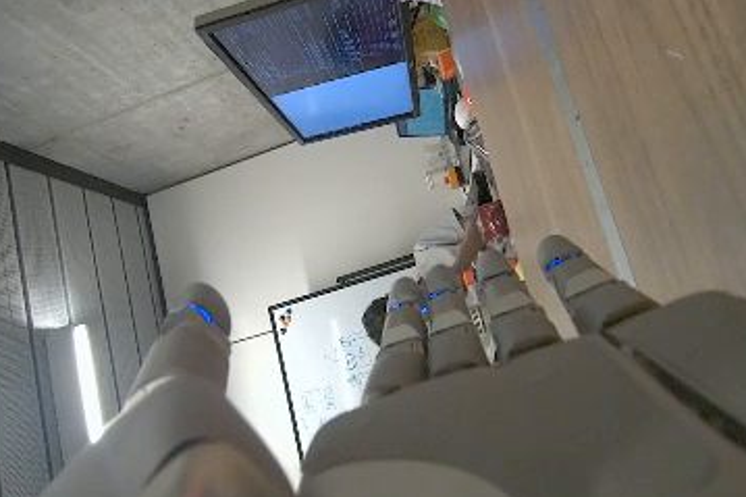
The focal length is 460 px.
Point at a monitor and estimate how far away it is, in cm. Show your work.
Location: (310, 40)
Edges: (244, 82), (408, 35)
Size in the image = √((408 − 244)² + (82 − 35)²) = 171 px
True size ≈ 36.0 cm
Distance from the camera = focal length × true size / size in the image = 460 × 36.0 / 171 = 96.8 cm
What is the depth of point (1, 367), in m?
1.548
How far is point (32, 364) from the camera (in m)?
1.661
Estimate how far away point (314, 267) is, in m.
2.335
